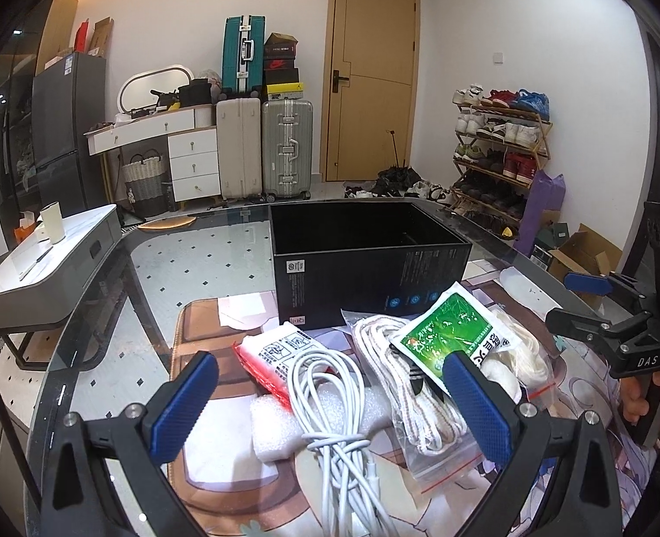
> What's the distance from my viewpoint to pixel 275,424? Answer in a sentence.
Measured from the camera, pixel 275,424 is 13 cm away.
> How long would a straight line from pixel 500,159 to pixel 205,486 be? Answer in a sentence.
Pixel 500,159 and pixel 205,486 are 187 cm apart.
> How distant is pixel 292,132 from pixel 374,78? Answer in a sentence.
The distance of pixel 374,78 from pixel 292,132 is about 110 cm.
